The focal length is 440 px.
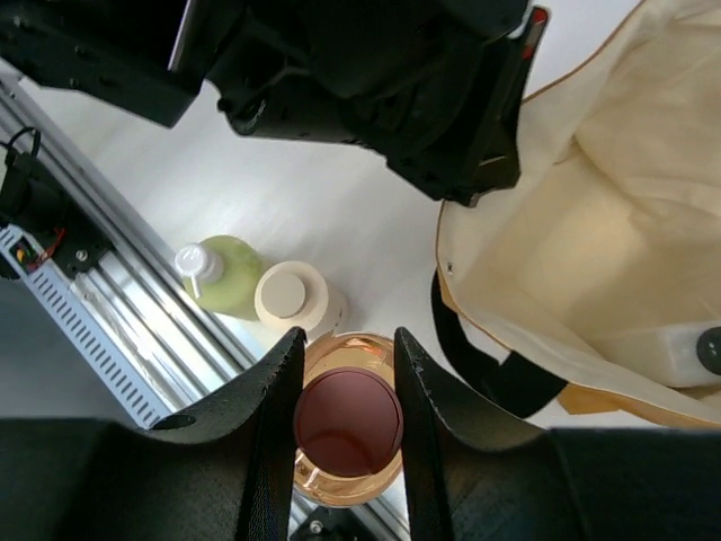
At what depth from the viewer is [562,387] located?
0.768 ft

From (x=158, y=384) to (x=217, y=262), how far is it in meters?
0.228

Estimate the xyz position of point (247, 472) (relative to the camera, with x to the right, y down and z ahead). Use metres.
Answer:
(-0.018, 0.031, 0.069)

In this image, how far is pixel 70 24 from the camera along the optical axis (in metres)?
0.120

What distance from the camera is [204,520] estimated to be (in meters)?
0.058

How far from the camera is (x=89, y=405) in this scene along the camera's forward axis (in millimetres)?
536

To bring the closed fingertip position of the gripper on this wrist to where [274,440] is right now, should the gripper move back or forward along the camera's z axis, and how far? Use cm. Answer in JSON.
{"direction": "back", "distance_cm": 5.8}

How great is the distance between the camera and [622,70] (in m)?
0.327

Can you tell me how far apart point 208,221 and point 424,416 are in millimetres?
525

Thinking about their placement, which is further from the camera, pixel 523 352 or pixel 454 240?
pixel 454 240

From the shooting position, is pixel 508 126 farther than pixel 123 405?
No

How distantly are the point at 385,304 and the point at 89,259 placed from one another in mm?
385

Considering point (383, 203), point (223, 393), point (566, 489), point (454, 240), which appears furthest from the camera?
point (383, 203)

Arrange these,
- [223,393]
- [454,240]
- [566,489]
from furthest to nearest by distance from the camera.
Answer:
[454,240] → [223,393] → [566,489]

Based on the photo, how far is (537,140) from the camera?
28.1 centimetres

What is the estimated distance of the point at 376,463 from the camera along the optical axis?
11.6 centimetres

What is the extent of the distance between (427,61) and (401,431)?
4.12 inches

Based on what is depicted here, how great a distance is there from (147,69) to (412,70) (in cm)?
8.1

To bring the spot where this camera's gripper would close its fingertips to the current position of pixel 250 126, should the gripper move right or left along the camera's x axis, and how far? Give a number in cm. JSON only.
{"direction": "left", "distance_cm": 3.8}

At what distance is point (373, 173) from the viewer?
1.785 ft

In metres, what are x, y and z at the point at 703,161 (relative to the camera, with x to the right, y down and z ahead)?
(0.291, -0.096, 0.370)

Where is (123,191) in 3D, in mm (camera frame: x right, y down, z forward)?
(-317, -111, 586)

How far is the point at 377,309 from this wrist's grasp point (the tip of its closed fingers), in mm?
366

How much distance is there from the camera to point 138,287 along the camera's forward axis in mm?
555

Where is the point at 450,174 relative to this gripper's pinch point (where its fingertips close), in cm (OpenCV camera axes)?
(5.0, -7.2, 7.9)

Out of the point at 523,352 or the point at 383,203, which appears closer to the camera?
the point at 523,352

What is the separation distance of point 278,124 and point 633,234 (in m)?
0.458
